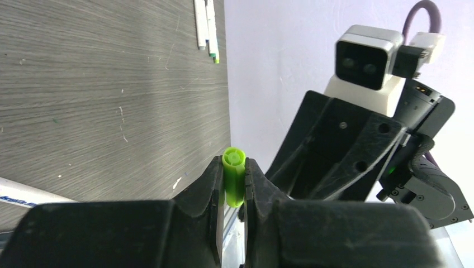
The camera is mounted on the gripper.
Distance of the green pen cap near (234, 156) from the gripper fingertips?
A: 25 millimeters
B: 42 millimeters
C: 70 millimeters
A

